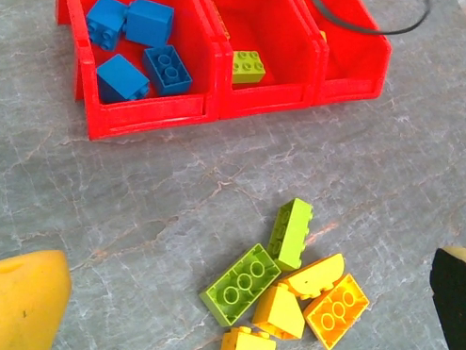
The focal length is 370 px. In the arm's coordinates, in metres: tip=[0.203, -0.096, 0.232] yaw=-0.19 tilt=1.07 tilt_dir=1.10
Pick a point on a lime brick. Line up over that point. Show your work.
Lime brick: pixel (248, 66)
Going straight down, the gripper lands at: (113, 326)
Offset right in the picture ~ 0.098 m
Offset up in the picture ~ 0.263 m
Picture right, in the arm's axes = (cos(yaw), sin(yaw)) = (cos(-0.19), sin(-0.19)) = (0.982, -0.189)
Picture up, in the arm's axes = (-sin(yaw), cos(yaw)) = (0.189, 0.982)
Move = offset right * picture right + offset up * picture up = 0.098 * (0.982, -0.189) + 0.263 * (0.189, 0.982) = (0.146, 0.240) m
Goal = tip + move = (0.203, -0.096) + (0.146, 0.240) = (0.349, 0.144) m
Distance to move = sqrt(0.146**2 + 0.240**2) = 0.281 m
Already lined up (within 0.02 m)? 0.281 >= 0.02, so no
